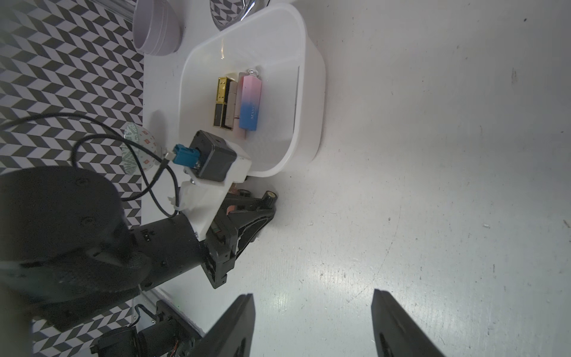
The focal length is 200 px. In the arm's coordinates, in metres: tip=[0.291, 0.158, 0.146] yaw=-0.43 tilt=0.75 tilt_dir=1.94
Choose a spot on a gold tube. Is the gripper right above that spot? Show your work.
Gold tube: pixel (221, 99)
Going straight down, the gripper lands at: (374, 243)
Gap right in the picture ≈ -0.233 m
Gap up in the picture ≈ 0.189 m
Picture right, in the arm's axes = (cos(yaw), sin(yaw)) = (cos(-0.43), sin(-0.43)) = (0.909, -0.417)
Picture up, in the arm's axes = (-sin(yaw), cos(yaw)) = (0.417, 0.909)
Move = gap right × picture right + gap up × picture up = -0.233 × (0.909, -0.417) + 0.189 × (0.417, 0.909) = (-0.133, 0.269) m
Target = tip + move = (0.291, 0.158) + (-0.133, 0.269) = (0.158, 0.427) m
Length of the move = √((-0.133)² + 0.269²) = 0.300 m
Lined up (within 0.02 m)? 0.300 ≥ 0.02, so no
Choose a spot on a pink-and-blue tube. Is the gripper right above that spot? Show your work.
Pink-and-blue tube: pixel (250, 105)
Going straight down, the gripper lands at: (374, 243)
Gap right in the picture ≈ -0.169 m
Gap up in the picture ≈ 0.168 m
Picture right, in the arm's axes = (cos(yaw), sin(yaw)) = (cos(-0.43), sin(-0.43)) = (0.909, -0.417)
Picture up, in the arm's axes = (-sin(yaw), cos(yaw)) = (0.417, 0.909)
Move = gap right × picture right + gap up × picture up = -0.169 × (0.909, -0.417) + 0.168 × (0.417, 0.909) = (-0.084, 0.223) m
Target = tip + move = (0.291, 0.158) + (-0.084, 0.223) = (0.207, 0.381) m
Length of the move = √((-0.084)² + 0.223²) = 0.238 m
Lined up (within 0.02 m)? 0.238 ≥ 0.02, so no
